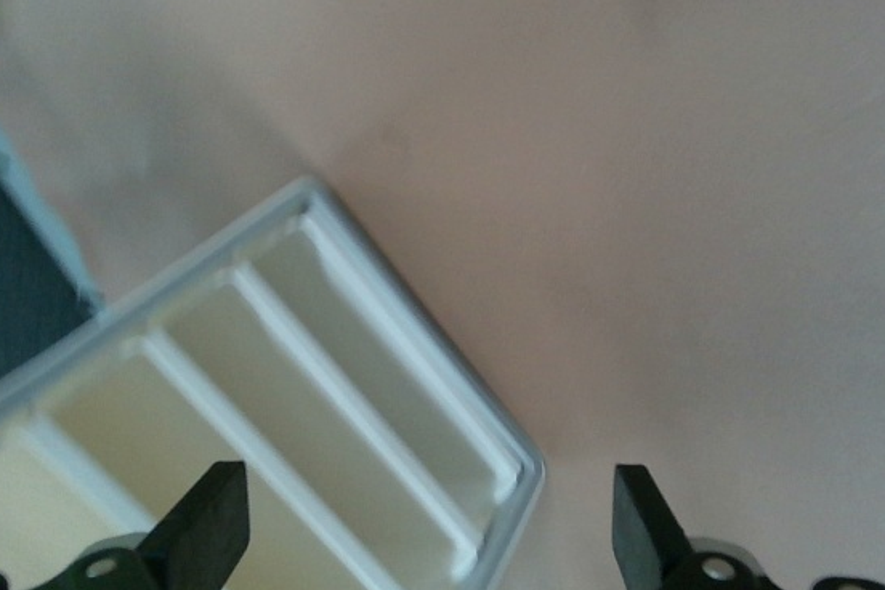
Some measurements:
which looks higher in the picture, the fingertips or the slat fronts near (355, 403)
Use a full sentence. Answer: The slat fronts near (355, 403) is higher in the picture.
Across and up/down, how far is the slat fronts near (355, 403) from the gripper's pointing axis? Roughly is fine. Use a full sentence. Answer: The sideways and vertical offset from the gripper's axis to the slat fronts near (355, 403) is 0.06 metres to the left and 0.05 metres down.
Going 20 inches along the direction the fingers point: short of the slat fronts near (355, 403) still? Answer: no
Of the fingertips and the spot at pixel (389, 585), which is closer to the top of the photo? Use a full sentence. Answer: The fingertips are nearer the top of the photo than the spot at pixel (389, 585).
